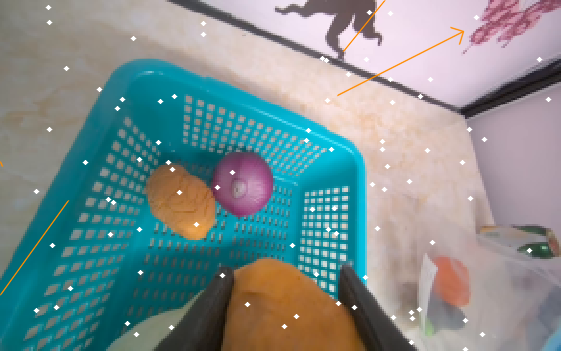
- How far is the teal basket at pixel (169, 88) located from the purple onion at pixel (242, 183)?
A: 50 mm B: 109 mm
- B: 109 mm
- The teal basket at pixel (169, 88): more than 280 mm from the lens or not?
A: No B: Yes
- A: No
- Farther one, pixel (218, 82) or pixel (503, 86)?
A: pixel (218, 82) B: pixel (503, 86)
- B: pixel (503, 86)
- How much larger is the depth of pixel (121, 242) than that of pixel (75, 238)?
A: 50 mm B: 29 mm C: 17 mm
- A: 50 mm
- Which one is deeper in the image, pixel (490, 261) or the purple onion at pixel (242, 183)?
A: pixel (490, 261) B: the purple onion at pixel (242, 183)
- A: pixel (490, 261)
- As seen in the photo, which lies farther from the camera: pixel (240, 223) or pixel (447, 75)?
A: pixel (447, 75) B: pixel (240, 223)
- A: pixel (447, 75)
